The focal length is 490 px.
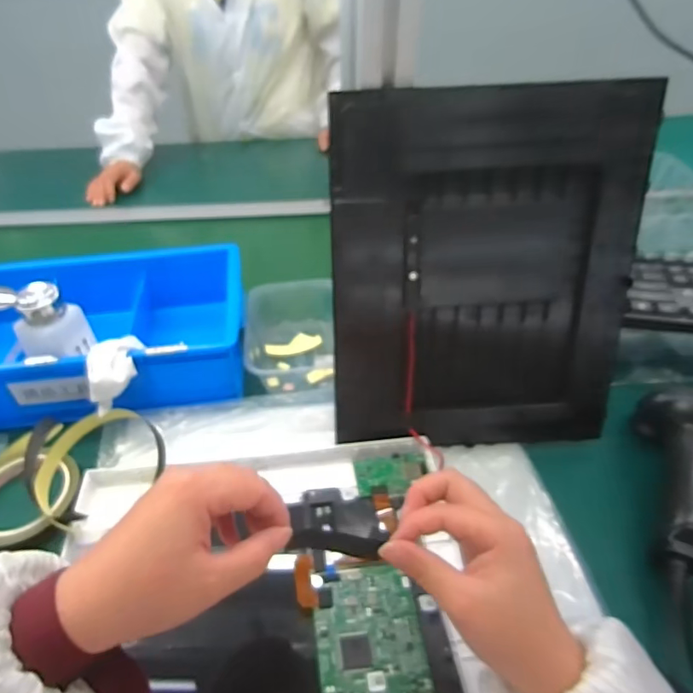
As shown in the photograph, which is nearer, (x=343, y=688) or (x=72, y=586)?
(x=72, y=586)

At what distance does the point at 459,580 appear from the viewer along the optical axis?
252 mm

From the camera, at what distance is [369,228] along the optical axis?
1.251 ft

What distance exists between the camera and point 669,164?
84.4cm

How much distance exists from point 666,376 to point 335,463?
1.188ft

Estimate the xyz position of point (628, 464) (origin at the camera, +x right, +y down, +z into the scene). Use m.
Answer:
(0.244, 0.104, 0.450)

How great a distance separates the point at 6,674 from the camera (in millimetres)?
168

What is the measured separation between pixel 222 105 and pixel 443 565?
44.38 inches

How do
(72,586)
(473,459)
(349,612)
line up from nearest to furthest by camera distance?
(72,586), (349,612), (473,459)

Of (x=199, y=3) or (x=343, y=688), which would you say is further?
(x=199, y=3)

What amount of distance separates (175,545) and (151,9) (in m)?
1.10

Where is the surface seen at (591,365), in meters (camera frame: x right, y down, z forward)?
(0.211, 0.017, 0.448)

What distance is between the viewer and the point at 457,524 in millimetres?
263

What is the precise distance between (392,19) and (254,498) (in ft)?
1.05

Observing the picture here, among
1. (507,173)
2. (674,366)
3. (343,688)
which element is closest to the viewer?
(343,688)

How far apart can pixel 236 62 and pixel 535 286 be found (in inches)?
36.42

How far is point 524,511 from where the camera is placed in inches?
16.29

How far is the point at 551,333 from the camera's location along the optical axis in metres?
0.44

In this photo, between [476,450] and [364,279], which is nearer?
[364,279]

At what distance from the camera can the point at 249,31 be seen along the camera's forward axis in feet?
3.34

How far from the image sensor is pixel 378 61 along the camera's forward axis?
35.5cm

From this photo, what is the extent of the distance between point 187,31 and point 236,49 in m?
0.10

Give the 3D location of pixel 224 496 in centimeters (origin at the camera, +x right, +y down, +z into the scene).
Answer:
(-6.0, 7.3, 23.2)
